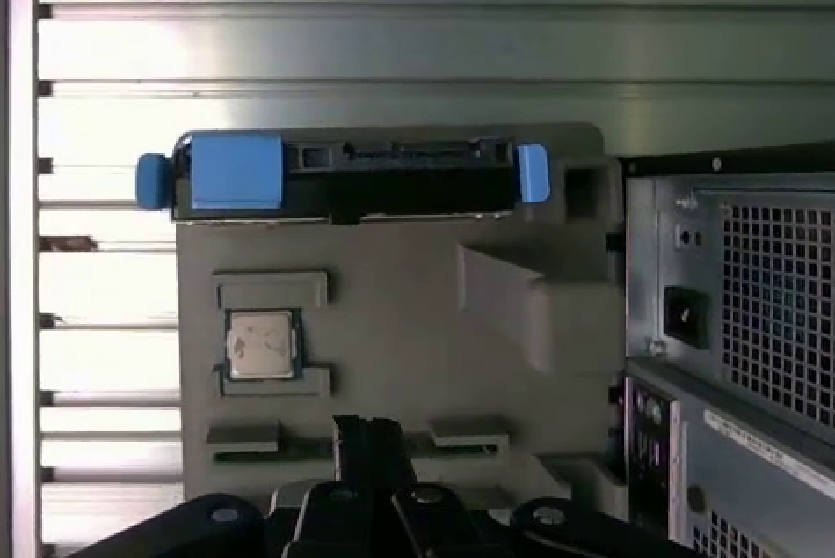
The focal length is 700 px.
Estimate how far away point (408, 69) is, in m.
0.359
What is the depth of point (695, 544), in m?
0.288
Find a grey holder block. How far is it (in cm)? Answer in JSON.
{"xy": [239, 289], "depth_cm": 34.2}
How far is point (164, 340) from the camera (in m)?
0.357
